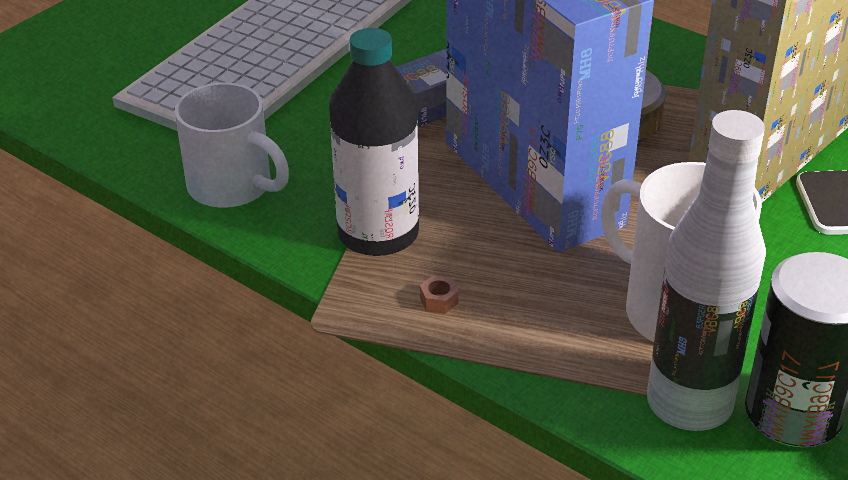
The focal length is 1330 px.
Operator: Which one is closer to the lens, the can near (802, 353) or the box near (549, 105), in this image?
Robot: The can
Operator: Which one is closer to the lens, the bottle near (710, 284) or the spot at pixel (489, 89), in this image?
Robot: The bottle near (710, 284)
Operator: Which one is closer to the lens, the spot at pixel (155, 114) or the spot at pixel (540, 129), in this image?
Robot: The spot at pixel (540, 129)
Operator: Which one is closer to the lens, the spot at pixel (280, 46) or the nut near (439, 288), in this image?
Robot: The nut near (439, 288)
